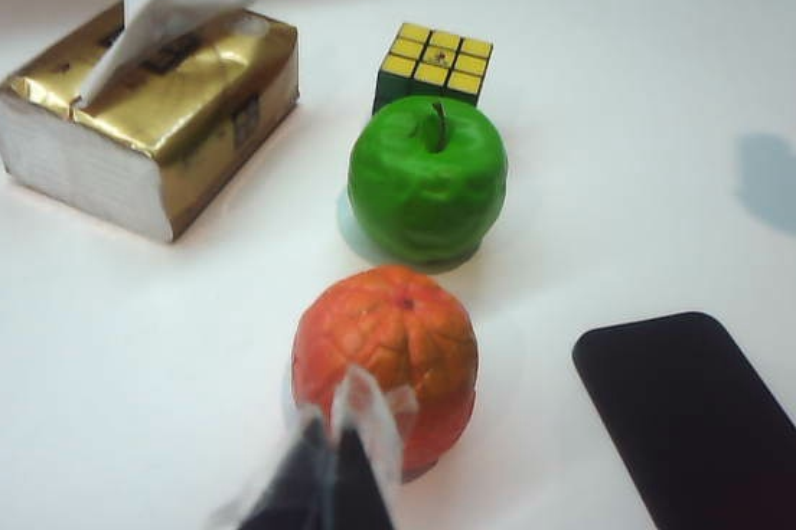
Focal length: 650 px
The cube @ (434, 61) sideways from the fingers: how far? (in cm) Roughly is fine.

Right by 3 centimetres

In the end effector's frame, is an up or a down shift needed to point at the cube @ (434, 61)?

Down

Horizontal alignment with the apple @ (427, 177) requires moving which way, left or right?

Right

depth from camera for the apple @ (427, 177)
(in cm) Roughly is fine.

29 centimetres

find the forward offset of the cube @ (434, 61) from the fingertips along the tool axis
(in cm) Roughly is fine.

29 centimetres

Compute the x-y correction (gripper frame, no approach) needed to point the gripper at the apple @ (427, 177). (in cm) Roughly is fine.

Right by 2 centimetres; down by 6 centimetres

